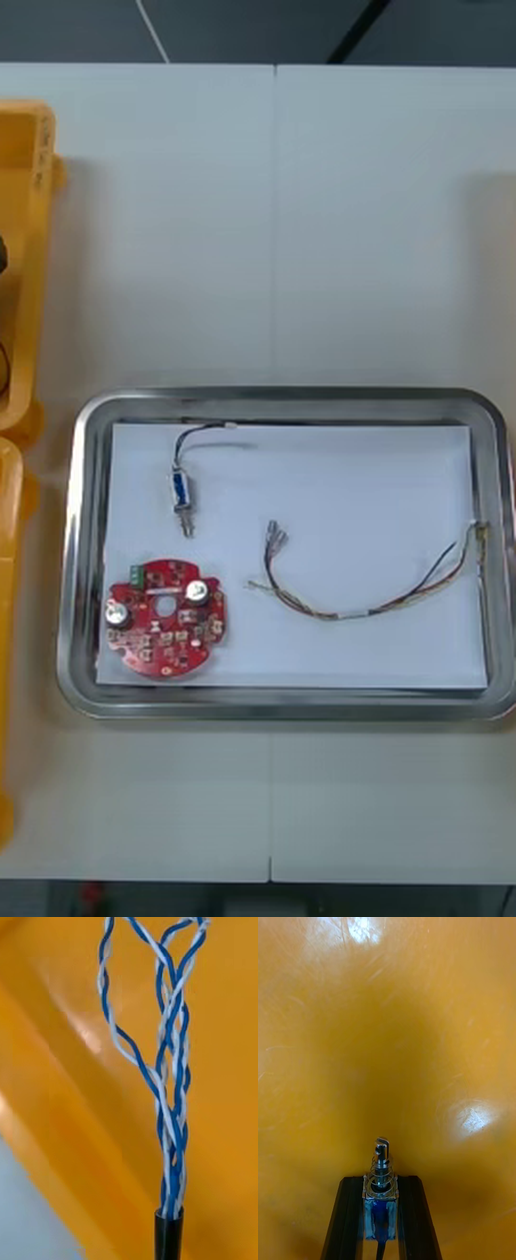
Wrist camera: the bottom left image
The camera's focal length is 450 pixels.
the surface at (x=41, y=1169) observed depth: 23.1 centimeters.
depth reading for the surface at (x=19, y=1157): 23.2 centimeters.
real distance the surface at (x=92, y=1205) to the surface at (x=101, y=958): 13.9 centimeters.
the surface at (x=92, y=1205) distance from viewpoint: 24.0 centimeters.
